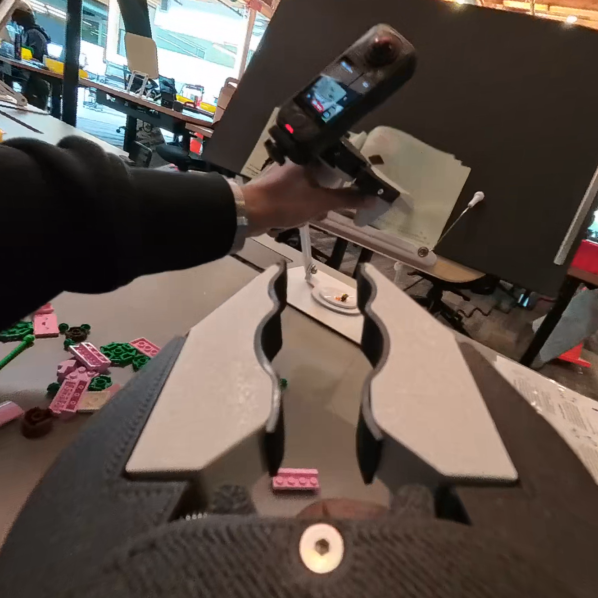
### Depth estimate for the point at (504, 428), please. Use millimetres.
Roughly 68mm.

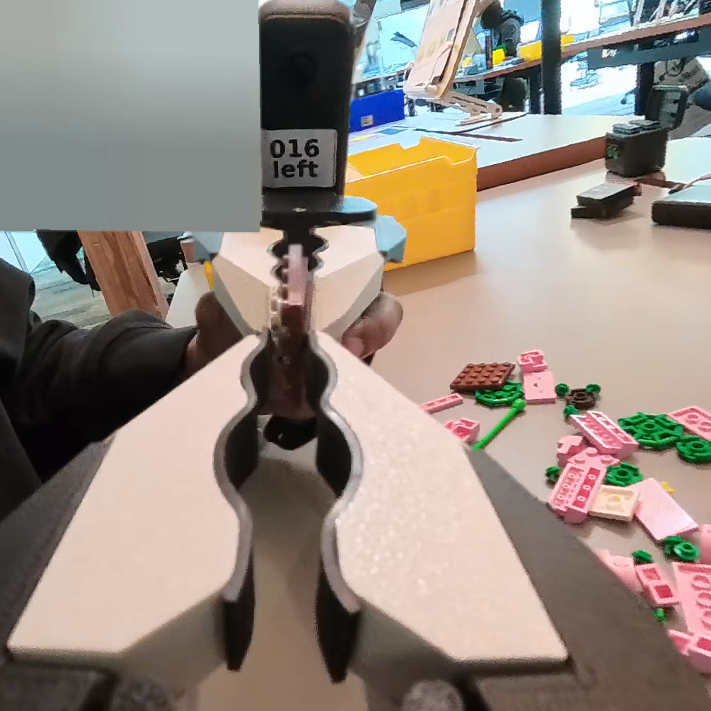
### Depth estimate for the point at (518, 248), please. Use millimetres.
Roughly 609mm.

